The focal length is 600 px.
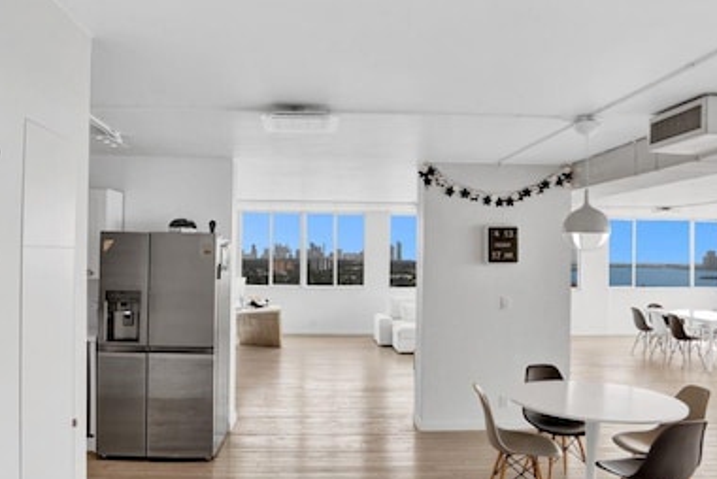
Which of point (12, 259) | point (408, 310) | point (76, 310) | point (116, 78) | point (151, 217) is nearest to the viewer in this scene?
point (12, 259)

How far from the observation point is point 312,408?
261 inches

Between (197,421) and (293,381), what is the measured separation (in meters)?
3.01

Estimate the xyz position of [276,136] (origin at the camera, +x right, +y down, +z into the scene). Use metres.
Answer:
(-0.65, -0.80, 4.69)

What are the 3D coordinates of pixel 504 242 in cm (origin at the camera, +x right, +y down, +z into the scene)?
(145, 3, 599)

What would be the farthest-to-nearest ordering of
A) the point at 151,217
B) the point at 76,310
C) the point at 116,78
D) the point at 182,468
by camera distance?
the point at 151,217, the point at 182,468, the point at 116,78, the point at 76,310

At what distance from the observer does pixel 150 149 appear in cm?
531

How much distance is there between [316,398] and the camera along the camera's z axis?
7.06 meters

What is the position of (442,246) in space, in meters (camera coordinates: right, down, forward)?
(0.83, 0.07, 5.98)

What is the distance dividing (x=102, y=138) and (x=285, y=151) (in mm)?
1563

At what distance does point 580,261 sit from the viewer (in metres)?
12.5

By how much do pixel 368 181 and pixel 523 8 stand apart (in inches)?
211

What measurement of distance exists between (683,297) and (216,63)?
1250 centimetres

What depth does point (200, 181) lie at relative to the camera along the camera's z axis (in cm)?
569

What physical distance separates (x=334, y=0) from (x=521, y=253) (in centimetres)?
429

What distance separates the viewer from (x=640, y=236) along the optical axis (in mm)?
12855

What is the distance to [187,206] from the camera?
18.6 feet

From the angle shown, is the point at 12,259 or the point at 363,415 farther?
the point at 363,415

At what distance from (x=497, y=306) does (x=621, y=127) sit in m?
2.23

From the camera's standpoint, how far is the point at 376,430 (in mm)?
5888

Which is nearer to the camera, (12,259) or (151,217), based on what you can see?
(12,259)

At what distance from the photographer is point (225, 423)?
5.55 meters
